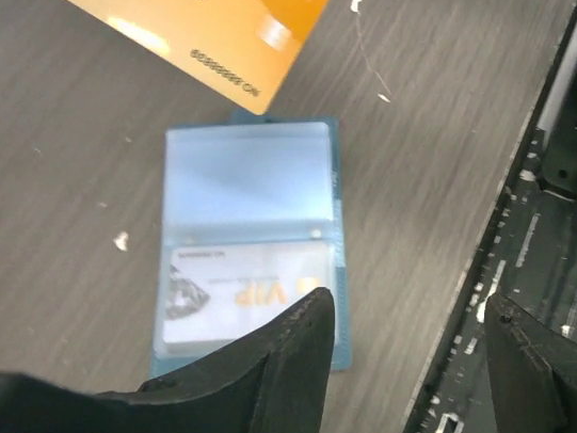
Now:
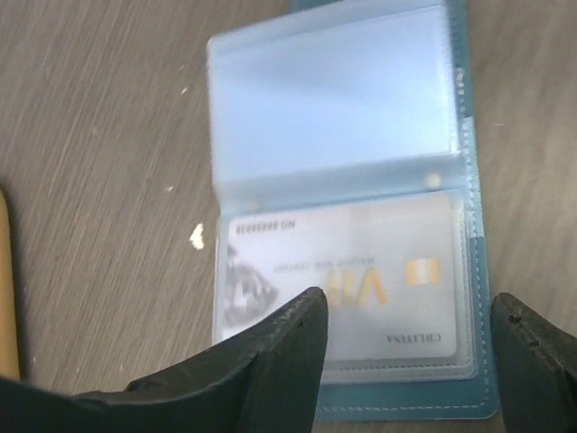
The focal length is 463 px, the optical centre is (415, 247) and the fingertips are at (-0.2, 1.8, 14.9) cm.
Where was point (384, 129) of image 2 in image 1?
[285, 201]
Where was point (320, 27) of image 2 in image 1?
[250, 136]
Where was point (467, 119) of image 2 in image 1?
[338, 201]
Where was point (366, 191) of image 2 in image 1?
[272, 237]
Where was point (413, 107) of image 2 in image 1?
[302, 190]
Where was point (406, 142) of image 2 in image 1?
[300, 210]
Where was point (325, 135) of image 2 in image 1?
[244, 197]
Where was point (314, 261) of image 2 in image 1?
[237, 277]
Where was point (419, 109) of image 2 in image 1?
[308, 192]
